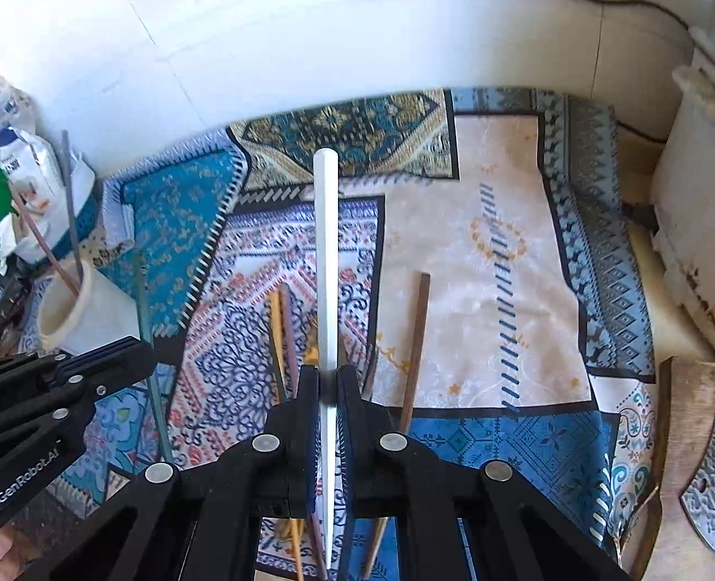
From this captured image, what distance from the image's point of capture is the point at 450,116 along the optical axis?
0.295 metres

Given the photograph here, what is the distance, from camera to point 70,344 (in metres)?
0.211

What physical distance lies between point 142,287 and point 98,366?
0.788 feet

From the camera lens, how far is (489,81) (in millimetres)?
262

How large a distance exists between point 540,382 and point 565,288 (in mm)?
78

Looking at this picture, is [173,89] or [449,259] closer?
[449,259]

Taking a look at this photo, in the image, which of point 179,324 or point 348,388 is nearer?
point 348,388

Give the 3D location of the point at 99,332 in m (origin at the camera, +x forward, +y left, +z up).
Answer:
(0.234, 0.226, -0.038)

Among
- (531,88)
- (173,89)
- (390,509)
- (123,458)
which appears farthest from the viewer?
(173,89)

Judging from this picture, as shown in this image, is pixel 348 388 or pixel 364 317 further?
pixel 364 317

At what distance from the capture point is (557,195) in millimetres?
283

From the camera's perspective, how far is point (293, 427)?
0.083m

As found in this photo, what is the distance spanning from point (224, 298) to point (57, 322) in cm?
18.2

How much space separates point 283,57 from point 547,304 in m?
0.320

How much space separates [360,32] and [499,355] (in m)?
0.292

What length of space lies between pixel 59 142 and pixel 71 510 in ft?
1.736

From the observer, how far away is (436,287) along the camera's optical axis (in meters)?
0.259

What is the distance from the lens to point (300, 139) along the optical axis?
1.130 feet

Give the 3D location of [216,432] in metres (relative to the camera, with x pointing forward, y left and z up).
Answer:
(0.234, 0.109, -0.113)

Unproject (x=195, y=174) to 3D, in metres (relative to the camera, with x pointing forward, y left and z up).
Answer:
(0.397, 0.213, 0.157)

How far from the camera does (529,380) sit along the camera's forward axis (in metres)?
0.213

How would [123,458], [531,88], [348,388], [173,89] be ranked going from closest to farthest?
[348,388]
[123,458]
[531,88]
[173,89]

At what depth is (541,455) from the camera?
186mm
